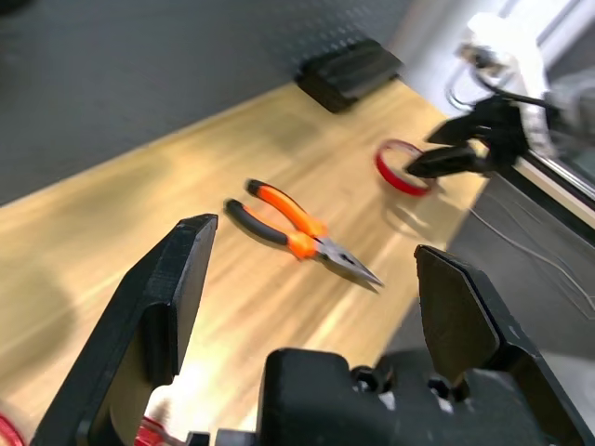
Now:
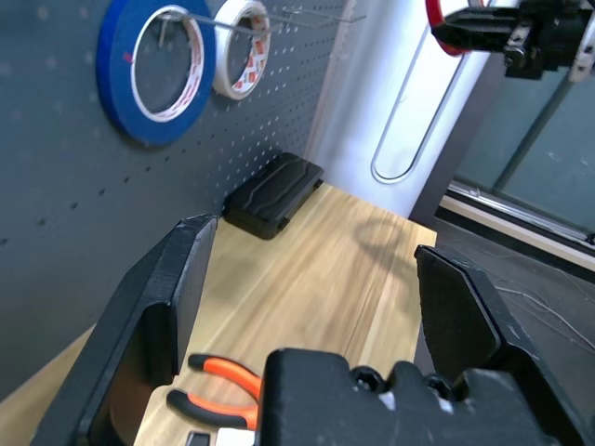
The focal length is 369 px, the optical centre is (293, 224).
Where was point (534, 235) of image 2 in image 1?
[593, 214]
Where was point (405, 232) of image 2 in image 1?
hidden
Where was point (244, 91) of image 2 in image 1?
out of view
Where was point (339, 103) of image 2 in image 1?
[436, 8]
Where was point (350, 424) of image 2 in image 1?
on the gripper
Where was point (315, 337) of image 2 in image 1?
[359, 201]
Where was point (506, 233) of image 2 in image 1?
[563, 205]
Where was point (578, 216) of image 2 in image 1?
out of view
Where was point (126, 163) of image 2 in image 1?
out of view
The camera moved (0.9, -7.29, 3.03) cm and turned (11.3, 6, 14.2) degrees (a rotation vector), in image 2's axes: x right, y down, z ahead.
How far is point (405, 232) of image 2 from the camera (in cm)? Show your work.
Same point in image 1: hidden, so can't triangulate
Depth by eye ≈ 53.5 cm
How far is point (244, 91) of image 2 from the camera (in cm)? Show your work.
Same point in image 1: out of view, so can't triangulate
Depth by eye ≈ 36.7 cm
